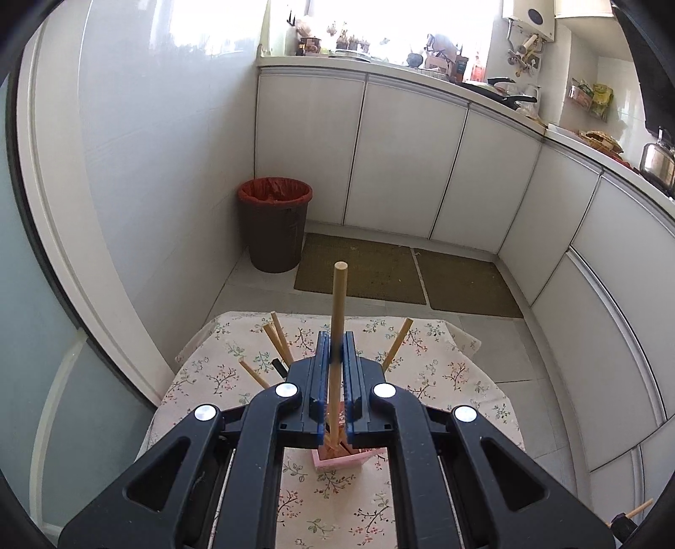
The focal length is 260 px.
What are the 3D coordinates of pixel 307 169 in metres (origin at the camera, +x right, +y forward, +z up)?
(-0.121, 0.974, 0.427)

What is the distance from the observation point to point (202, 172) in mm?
590

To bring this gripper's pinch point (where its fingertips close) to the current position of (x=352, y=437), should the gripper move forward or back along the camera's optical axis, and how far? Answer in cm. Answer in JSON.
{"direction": "back", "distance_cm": 6.2}

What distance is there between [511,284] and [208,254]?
1.289 metres

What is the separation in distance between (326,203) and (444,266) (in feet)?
2.011

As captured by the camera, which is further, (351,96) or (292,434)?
(351,96)

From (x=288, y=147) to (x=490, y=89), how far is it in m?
0.958

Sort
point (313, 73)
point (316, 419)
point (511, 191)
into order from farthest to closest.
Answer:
1. point (511, 191)
2. point (313, 73)
3. point (316, 419)

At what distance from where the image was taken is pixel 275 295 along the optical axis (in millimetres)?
888

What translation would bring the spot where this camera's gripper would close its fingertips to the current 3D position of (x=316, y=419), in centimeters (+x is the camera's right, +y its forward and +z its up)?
(-0.7, -5.7, -1.1)

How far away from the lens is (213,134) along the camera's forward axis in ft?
1.915

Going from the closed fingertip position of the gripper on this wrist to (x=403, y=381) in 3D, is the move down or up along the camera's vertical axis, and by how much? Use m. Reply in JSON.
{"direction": "down", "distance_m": 0.140}

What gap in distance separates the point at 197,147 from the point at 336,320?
64.6cm

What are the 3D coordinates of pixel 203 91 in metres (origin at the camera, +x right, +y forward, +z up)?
(-0.334, 0.460, 0.457)

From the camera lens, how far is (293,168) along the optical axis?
38.37 inches

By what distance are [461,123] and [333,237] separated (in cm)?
75.9

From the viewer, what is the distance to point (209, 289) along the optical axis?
76.1 cm

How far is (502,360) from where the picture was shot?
0.769m

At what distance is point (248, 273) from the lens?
0.956 m

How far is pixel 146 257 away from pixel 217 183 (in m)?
0.364

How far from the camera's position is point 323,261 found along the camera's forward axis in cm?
105.8

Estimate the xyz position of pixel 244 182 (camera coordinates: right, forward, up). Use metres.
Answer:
(-0.358, 0.912, 0.362)

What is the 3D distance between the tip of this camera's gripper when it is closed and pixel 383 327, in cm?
35.9

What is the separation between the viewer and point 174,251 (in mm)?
534

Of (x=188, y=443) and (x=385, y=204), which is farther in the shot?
(x=385, y=204)

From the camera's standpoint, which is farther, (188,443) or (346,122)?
(346,122)

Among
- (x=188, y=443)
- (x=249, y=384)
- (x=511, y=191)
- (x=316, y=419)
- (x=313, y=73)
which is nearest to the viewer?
(x=188, y=443)
